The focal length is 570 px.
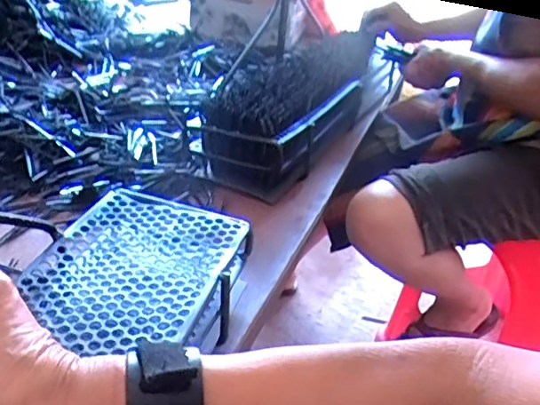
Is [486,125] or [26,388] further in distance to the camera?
[486,125]

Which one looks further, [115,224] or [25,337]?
[115,224]

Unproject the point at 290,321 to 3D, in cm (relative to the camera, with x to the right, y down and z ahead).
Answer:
(4.9, 27.9, 133.6)

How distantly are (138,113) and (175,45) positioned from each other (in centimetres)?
31.3

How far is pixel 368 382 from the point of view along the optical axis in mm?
280

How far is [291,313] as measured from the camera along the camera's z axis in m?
1.37

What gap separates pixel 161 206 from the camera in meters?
0.55

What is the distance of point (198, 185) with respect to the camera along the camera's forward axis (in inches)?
30.62

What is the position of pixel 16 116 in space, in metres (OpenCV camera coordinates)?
(-0.347, -0.117, 0.785)

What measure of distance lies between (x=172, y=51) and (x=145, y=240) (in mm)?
755

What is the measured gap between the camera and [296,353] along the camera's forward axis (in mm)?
287

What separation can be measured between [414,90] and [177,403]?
0.85 metres

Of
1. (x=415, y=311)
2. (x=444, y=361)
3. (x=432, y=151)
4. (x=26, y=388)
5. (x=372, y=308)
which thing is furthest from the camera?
(x=372, y=308)

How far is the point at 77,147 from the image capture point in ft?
2.63

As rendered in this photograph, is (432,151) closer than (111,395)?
No

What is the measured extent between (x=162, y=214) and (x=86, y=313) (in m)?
0.15

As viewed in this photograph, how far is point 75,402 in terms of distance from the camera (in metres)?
0.26

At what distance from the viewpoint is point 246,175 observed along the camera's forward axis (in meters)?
0.77

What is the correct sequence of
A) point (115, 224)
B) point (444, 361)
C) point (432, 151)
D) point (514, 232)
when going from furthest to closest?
1. point (432, 151)
2. point (514, 232)
3. point (115, 224)
4. point (444, 361)

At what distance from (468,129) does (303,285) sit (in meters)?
0.70

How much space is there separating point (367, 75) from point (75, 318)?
2.608 feet

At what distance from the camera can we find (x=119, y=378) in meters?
0.27

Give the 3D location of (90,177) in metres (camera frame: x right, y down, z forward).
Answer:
(-0.231, -0.033, 0.736)
